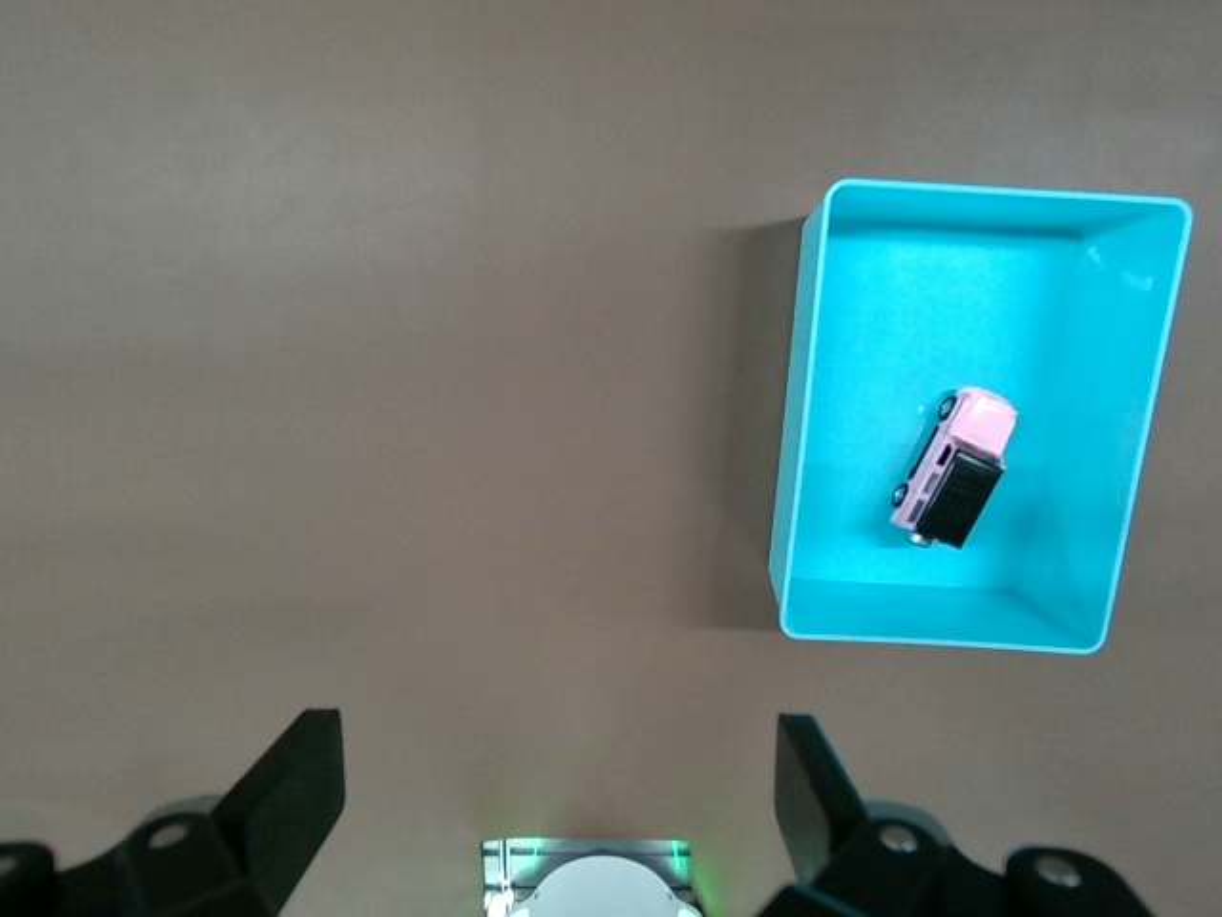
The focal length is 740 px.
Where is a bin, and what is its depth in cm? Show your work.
Location: (799, 421)
Opposite edges: (956, 646), (999, 187)
Apparent size = √((999 − 956)² + (646 − 187)²) = 461 px
Real size ≈ 31.8 cm
Depth = focal length × real size ÷ apparent size = 740 × 31.8 ÷ 461 = 51.0 cm
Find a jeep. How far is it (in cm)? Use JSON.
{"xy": [949, 469], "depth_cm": 55.5}
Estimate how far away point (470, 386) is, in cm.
61.1
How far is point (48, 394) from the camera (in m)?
0.63
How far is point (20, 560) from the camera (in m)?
0.66
